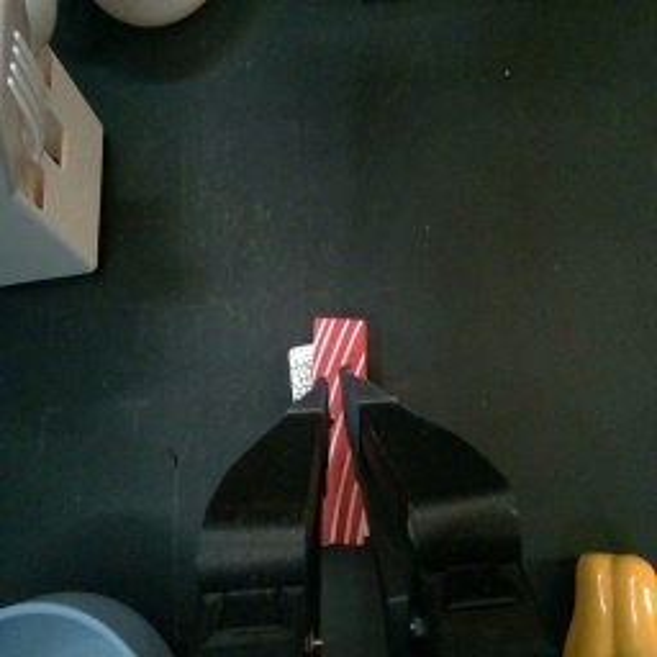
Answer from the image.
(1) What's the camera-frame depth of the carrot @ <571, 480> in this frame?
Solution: No carrot in view, so I can't say.
